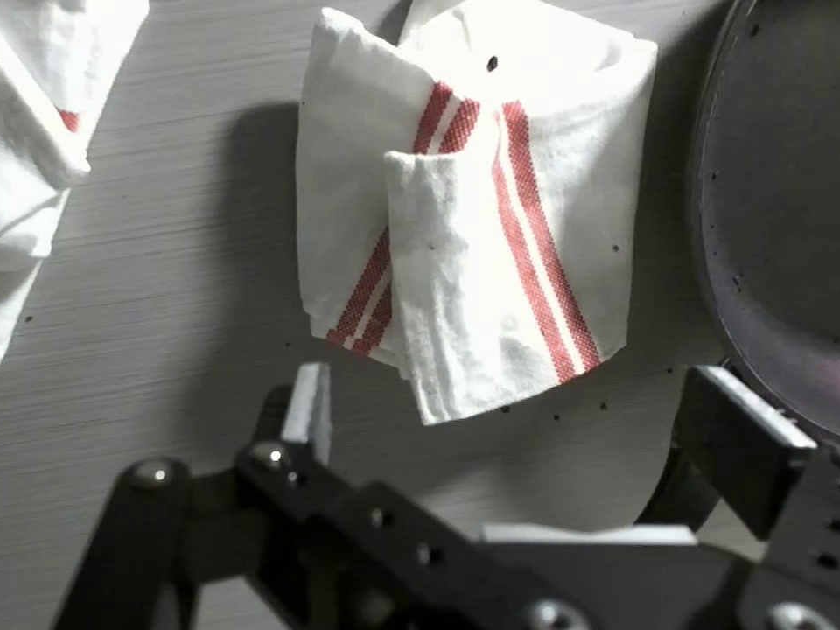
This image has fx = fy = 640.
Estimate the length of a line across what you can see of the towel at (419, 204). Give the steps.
Actual span ≈ 16.7 cm
Endpoints: (298, 191), (632, 228)
Span in pixels = √((632 - 298)² + (228 - 191)²) = 336 px
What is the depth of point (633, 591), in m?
0.087
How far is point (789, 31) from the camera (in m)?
0.315
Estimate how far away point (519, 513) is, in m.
0.389
